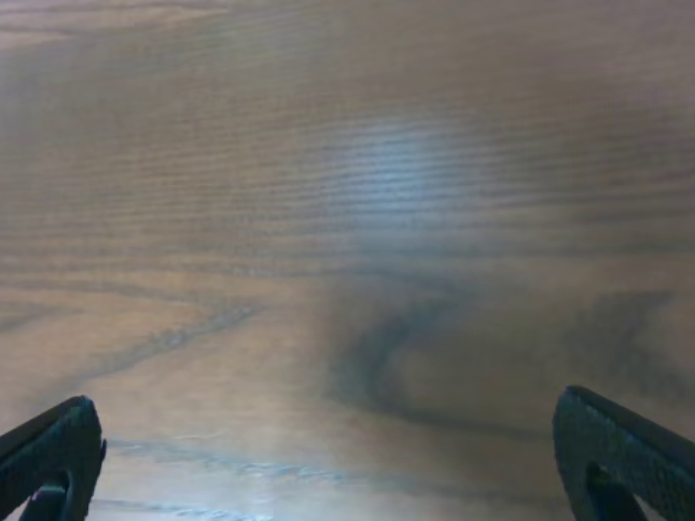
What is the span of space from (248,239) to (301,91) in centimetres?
8.5

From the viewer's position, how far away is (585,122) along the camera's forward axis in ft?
0.699

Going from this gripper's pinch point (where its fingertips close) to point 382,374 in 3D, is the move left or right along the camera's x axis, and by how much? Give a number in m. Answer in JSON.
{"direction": "right", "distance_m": 0.020}

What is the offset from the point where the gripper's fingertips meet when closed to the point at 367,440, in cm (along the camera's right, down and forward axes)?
(1.4, 3.3, 8.3)

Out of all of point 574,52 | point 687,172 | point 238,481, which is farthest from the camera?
point 574,52

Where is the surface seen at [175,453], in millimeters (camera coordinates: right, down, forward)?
(-69, 78, 185)

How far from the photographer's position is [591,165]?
0.674 ft

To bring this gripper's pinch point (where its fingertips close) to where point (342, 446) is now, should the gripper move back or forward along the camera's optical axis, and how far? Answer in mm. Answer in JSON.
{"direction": "forward", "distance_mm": 83}

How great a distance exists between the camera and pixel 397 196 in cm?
21.3

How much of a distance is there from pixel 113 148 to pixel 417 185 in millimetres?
163

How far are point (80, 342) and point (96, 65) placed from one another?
0.168m

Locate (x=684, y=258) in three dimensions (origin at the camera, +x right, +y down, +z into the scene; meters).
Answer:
(0.128, -0.001, 0.187)

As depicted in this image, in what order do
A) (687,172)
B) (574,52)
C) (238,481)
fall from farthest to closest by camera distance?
(574,52) → (687,172) → (238,481)

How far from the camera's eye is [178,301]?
0.208 metres

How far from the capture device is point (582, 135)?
21.1 cm

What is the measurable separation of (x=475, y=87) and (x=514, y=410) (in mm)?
147

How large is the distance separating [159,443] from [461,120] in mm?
194

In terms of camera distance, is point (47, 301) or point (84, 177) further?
point (84, 177)

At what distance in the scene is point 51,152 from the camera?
250 millimetres

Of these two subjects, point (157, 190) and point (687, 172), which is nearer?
point (687, 172)

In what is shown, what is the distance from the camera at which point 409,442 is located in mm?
176

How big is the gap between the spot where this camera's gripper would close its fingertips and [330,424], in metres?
0.091

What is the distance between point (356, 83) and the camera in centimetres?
23.8

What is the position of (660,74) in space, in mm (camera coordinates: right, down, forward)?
(139, -83, 216)

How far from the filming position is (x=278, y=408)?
7.32 inches

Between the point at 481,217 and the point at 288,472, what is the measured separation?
5.09 inches
